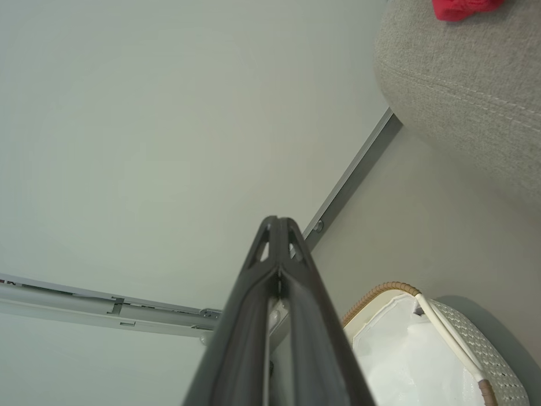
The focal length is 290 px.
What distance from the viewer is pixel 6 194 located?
582 millimetres

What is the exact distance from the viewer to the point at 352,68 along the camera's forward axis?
0.590 meters

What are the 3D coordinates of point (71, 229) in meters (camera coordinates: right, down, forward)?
(-0.474, 0.065, 0.665)

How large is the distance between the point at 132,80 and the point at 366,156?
60.3 cm

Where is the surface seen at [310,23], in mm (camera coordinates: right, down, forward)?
(77, -343, 532)

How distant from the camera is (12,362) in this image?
1.795 ft

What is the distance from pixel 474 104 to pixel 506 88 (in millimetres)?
27

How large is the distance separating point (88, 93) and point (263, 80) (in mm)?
334

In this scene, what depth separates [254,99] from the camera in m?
0.589

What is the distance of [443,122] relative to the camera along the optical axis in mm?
245

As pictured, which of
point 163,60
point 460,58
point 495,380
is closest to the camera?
point 460,58

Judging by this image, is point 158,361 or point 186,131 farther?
point 158,361

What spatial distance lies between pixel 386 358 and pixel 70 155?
717 mm

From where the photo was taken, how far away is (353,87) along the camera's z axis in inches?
24.11

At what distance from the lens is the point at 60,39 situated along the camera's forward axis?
466 mm

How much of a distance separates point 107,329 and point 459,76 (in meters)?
0.838

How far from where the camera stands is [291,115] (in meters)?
0.623

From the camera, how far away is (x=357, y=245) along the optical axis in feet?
2.346

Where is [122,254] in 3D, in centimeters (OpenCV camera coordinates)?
(-38.9, 13.5, 73.8)

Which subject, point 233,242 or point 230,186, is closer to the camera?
point 230,186

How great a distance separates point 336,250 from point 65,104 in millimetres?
704

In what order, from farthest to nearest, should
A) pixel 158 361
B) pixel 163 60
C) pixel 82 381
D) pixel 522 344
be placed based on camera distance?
pixel 158 361 > pixel 82 381 > pixel 163 60 > pixel 522 344

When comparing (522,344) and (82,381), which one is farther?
(82,381)
